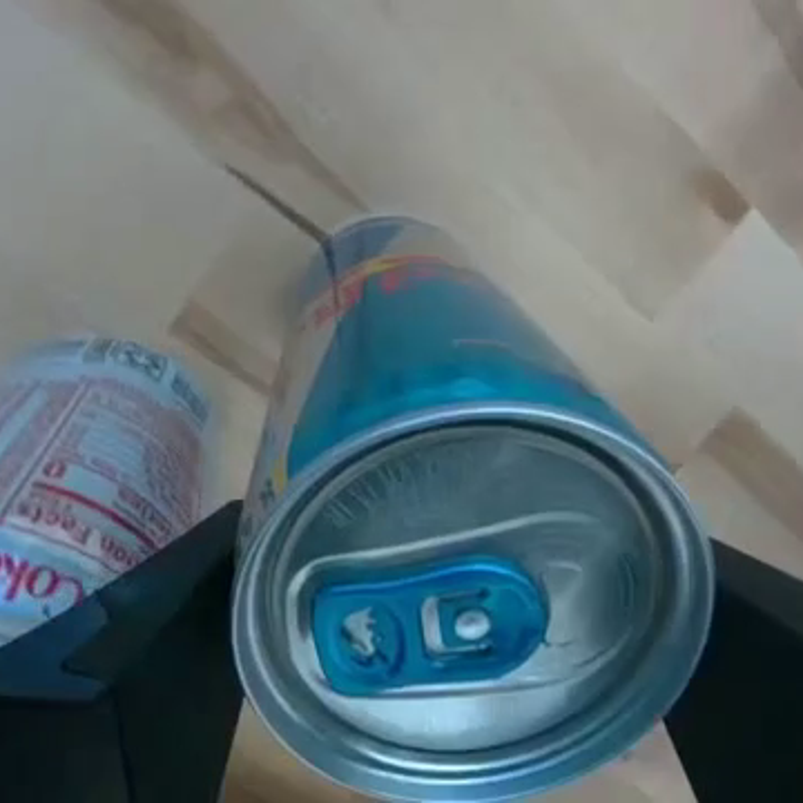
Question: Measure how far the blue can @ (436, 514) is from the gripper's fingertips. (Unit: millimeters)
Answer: Looks like 36 mm.

